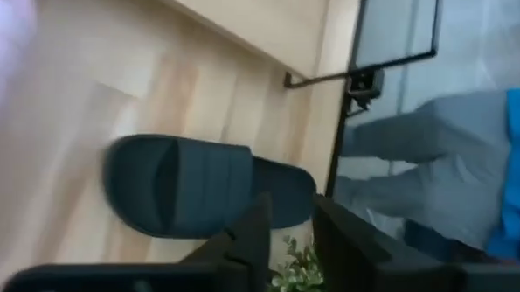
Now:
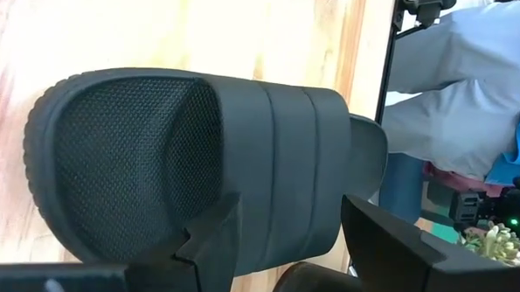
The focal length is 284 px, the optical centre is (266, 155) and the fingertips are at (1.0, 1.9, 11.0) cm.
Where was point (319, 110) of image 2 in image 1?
[231, 155]
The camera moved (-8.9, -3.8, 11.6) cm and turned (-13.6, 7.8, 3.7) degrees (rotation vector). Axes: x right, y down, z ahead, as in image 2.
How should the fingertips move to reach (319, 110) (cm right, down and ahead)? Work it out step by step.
In image 1: (231, 155)
Lens distortion: small
Without the rotation = (231, 155) rotated by (13.6, -7.8, -3.7) degrees = (187, 89)
Shift in x = 187 - 319 = -132 px
Pixels from centre = 187 - 266 = -79 px
Depth = (focal length * move right - pixels from centre * move ahead) / shift = (284 * (-8.9) - (-79) * 11.6) / (-132) = (-2527.6 - (-916.4)) / (-132) = -1611.2 / (-132) = 12.2 cm
Right of the camera = (x - centre x) * depth / focal length = (319 - 266) * 12.2 / 284 = 2.3 cm
Down from the camera = (y - centre y) * depth / focal length = (110 - 155) * 12.2 / 284 = -1.9 cm
Offset = (right, down, depth) - fingertips = (2.3, -1.9, 12.2) - (1.0, 1.9, 11.0) = (1.3, -3.8, 1.2) cm
Between the fingers? no
